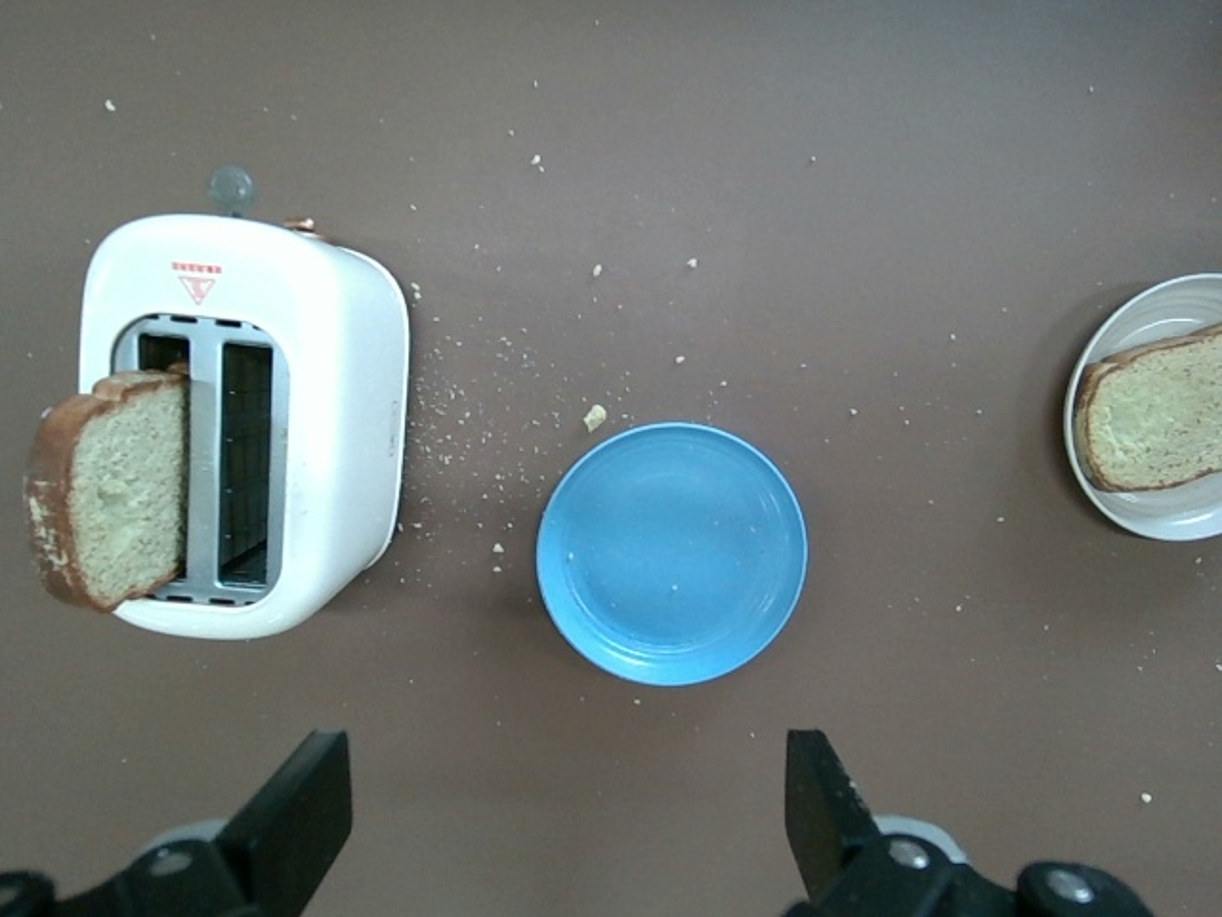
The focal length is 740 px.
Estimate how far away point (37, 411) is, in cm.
52.3
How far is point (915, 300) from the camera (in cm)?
54.3
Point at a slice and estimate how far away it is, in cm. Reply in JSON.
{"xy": [107, 457], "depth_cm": 32.8}
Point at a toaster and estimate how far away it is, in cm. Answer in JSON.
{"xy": [287, 323], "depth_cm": 36.8}
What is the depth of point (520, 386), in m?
0.539
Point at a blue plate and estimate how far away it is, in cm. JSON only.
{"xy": [673, 535], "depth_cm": 55.6}
